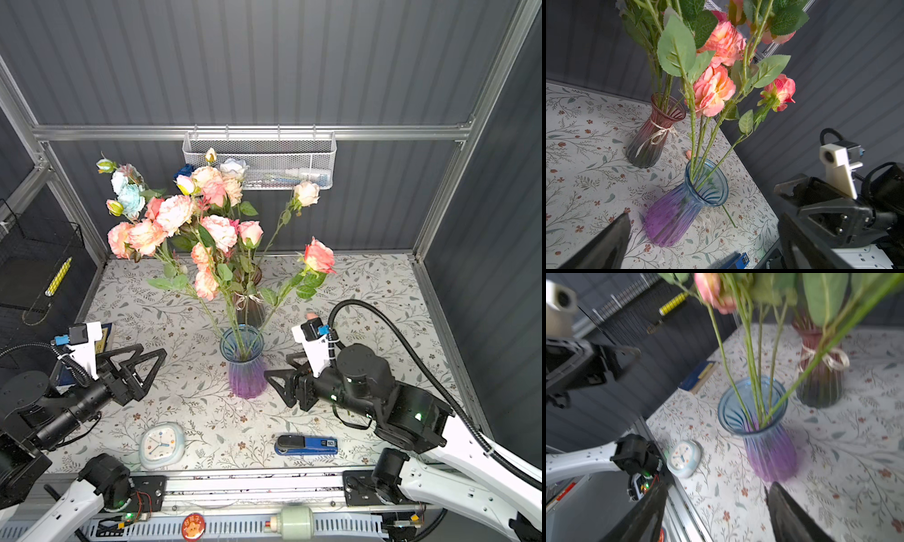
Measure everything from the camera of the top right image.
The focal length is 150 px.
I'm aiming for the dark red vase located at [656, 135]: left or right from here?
Left
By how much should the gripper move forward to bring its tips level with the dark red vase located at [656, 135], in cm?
30.0 centimetres
